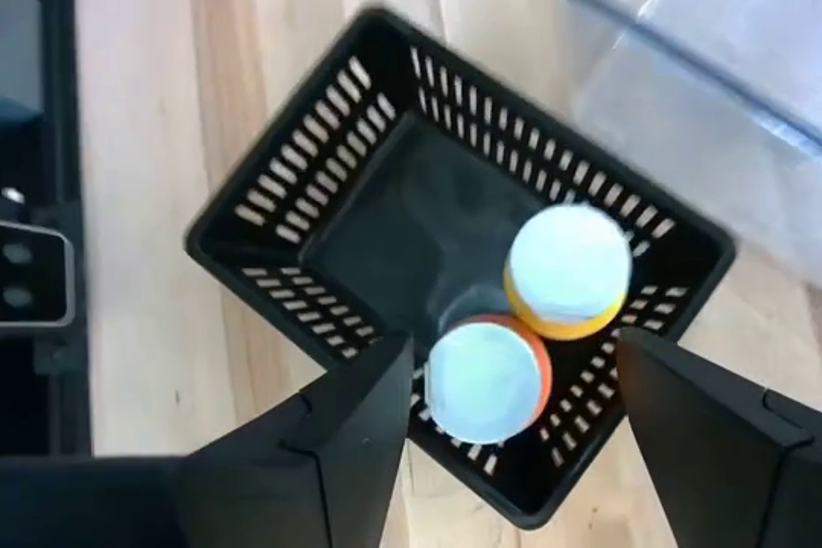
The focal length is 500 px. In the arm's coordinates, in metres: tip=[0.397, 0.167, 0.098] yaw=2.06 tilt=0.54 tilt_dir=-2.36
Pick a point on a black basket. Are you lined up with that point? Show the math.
Black basket: at (372, 206)
Spot straight below the gripper: (530, 356)
Gap right in the image ≈ -0.077 m
Gap up in the image ≈ 0.064 m
Image right, in the arm's axes = (cos(yaw), sin(yaw)) = (cos(2.06), sin(2.06)) = (-0.470, 0.883)
Image up, in the arm's axes = (-sin(yaw), cos(yaw)) = (-0.883, -0.470)
Move = gap right * image right + gap up * image up = -0.077 * (-0.470, 0.883) + 0.064 * (-0.883, -0.470) = (-0.020, -0.098) m
New position = tip + move = (0.397, 0.167) + (-0.020, -0.098) = (0.377, 0.069) m
Length of the move = sqrt((-0.020)^2 + (-0.098)^2) = 0.100 m
Lined up (within 0.02 m)? 0.100 >= 0.02, so no
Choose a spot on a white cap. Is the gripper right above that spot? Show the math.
White cap: at (568, 251)
Spot straight below the gripper: (530, 356)
Gap right in the image ≈ 0.009 m
Gap up in the image ≈ 0.023 m
Image right, in the arm's axes = (cos(yaw), sin(yaw)) = (cos(2.06), sin(2.06)) = (-0.470, 0.883)
Image up, in the arm's axes = (-sin(yaw), cos(yaw)) = (-0.883, -0.470)
Move = gap right * image right + gap up * image up = 0.009 * (-0.470, 0.883) + 0.023 * (-0.883, -0.470) = (-0.025, -0.003) m
New position = tip + move = (0.397, 0.167) + (-0.025, -0.003) = (0.372, 0.164) m
Length of the move = sqrt((-0.025)^2 + (-0.003)^2) = 0.025 m
Lined up (within 0.02 m)? 0.025 >= 0.02, so no
